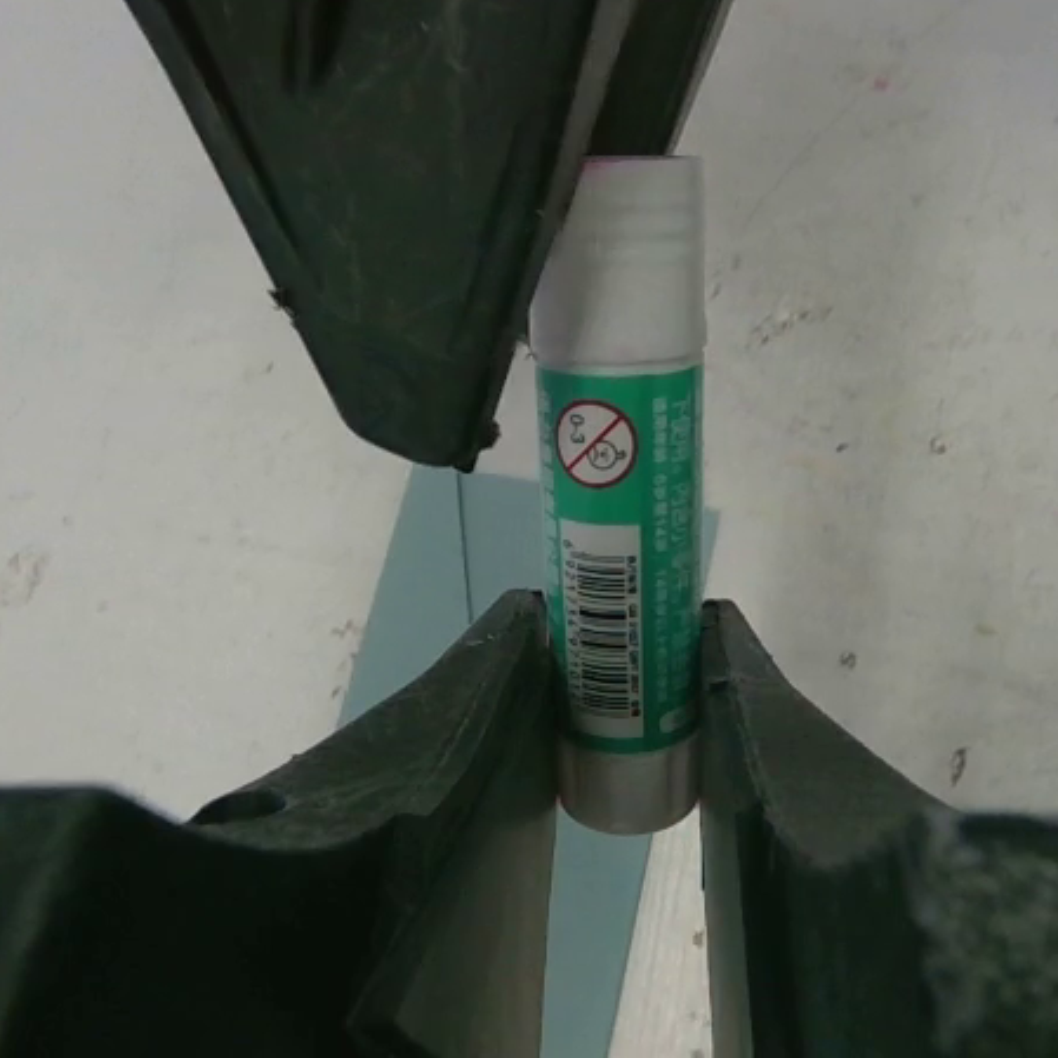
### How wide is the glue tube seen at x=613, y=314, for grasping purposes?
~1.8 centimeters

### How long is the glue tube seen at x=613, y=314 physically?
~8.0 centimeters

